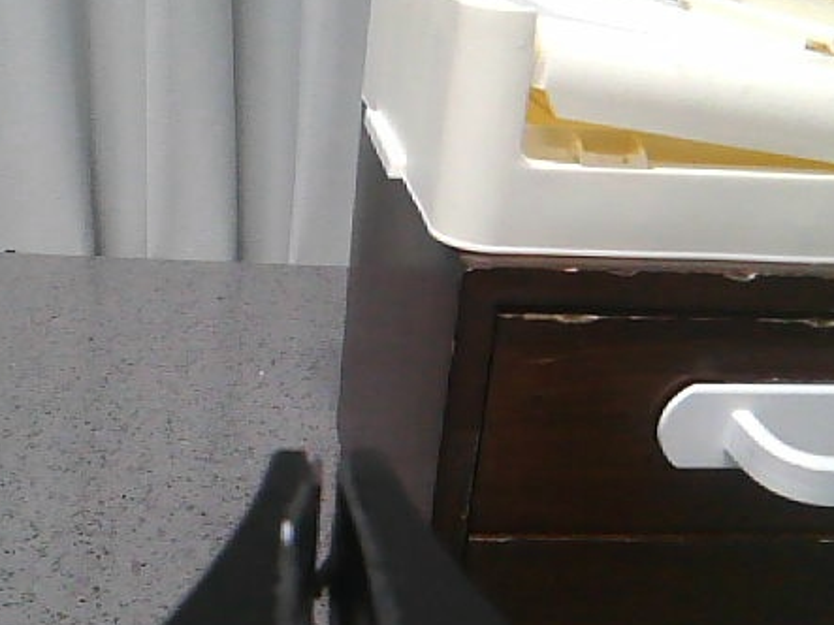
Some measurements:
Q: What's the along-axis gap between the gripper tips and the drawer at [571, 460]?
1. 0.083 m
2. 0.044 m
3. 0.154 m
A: 3
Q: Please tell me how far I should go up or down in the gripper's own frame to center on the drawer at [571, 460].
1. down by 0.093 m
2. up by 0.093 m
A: 1
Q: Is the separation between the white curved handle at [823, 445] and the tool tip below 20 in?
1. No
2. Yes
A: 2
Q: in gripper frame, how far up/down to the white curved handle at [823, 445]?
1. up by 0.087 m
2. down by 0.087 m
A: 2
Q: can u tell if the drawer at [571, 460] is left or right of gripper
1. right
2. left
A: 1
